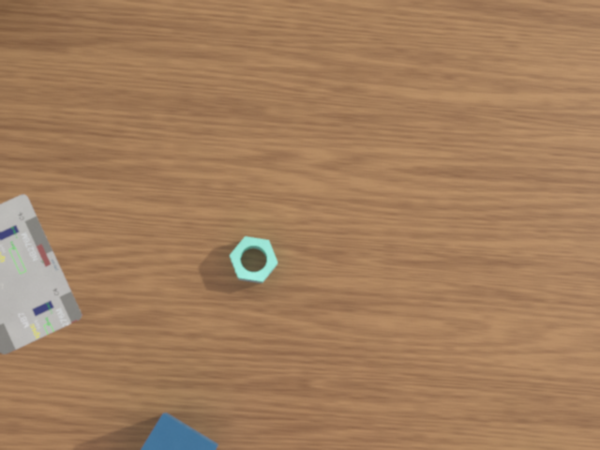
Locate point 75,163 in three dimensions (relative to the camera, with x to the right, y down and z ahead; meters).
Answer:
(-0.140, -0.038, 0.765)

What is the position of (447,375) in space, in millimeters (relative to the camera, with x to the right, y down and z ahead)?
(91, 93, 759)

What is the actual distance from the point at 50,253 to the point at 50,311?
36 mm

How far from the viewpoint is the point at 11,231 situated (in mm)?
757

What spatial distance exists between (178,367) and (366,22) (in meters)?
0.250

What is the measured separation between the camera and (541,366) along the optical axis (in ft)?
2.503

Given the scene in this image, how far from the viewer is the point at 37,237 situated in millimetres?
757

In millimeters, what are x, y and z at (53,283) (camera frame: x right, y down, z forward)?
(-151, 36, 753)

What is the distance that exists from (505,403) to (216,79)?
0.894ft

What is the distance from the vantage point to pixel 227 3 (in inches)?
30.92

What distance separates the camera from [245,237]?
29.55 inches

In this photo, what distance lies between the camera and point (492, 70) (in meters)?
0.788

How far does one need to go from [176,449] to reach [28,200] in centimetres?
18.2

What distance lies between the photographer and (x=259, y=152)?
2.535 ft

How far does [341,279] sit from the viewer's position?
2.506 feet

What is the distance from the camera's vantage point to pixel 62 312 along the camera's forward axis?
75.1 centimetres

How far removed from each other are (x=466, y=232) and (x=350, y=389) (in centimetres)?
12.3

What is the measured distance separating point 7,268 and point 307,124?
0.678 feet
